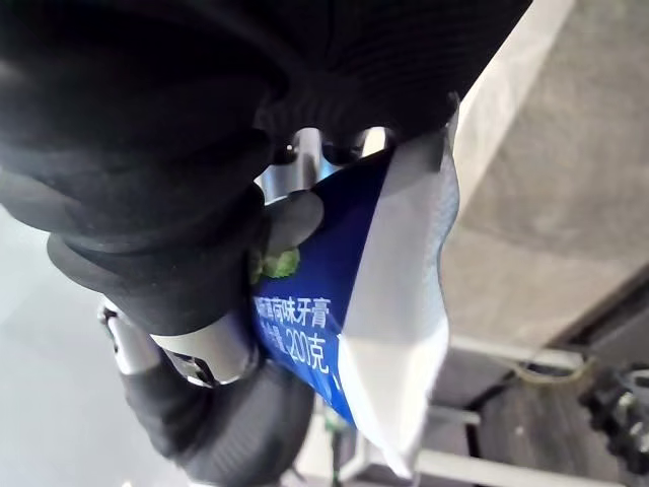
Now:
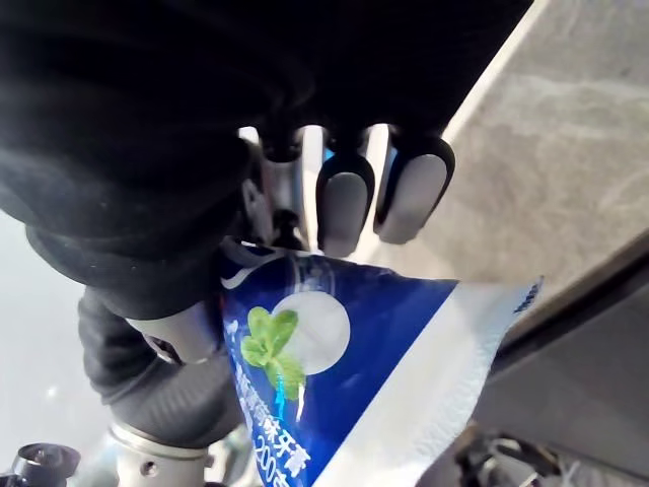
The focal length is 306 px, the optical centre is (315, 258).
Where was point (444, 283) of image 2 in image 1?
moved
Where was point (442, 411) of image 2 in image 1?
moved
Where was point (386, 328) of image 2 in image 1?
moved
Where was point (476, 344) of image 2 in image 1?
moved
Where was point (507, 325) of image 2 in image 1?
moved
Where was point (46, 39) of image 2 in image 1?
on the gripper
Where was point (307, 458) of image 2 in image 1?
moved
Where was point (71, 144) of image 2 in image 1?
on the gripper
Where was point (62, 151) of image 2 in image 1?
on the gripper
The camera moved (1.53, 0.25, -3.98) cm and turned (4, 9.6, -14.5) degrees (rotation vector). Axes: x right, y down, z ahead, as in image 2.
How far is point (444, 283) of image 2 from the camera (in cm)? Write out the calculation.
In image 1: it moved, so can't triangulate
Estimated depth ≈ 7.0 cm
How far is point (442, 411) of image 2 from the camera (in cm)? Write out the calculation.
In image 1: it moved, so can't triangulate
Estimated depth ≈ 6.3 cm
